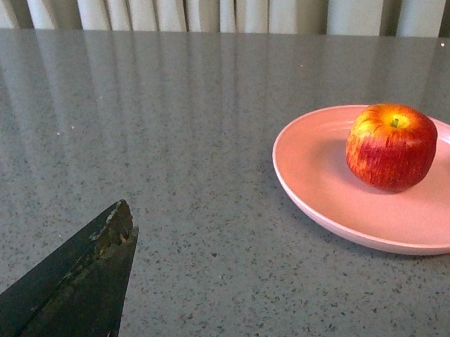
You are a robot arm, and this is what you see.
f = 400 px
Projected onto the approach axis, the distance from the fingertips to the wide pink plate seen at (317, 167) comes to 21.7 centimeters.
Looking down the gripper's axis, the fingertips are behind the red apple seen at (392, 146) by 17.3 centimeters.
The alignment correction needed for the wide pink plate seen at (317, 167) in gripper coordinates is 4.7 centimeters right and 14.8 centimeters down.
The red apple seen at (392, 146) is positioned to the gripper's right.
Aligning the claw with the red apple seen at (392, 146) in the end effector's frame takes 9.4 centimeters right and 9.7 centimeters down.
